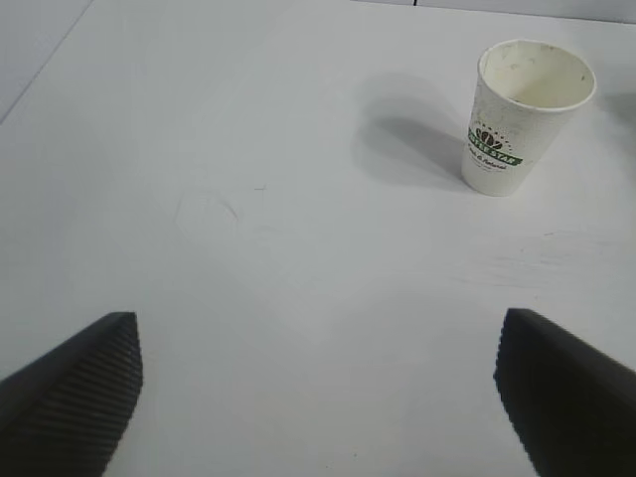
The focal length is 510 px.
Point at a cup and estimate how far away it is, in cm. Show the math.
Position in the image: (533, 83)
Opposite edges: (477, 82), (550, 142)
Size in the image = sqrt((550 - 477)^2 + (142 - 82)^2) = 94 px
Physical size: about 7.8 cm
Distance from the camera = focal length * physical size / size in the image = 510 * 7.8 / 94 = 42.3 cm
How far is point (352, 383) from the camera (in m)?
0.375
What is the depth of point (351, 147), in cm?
51.7
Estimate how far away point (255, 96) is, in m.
0.560
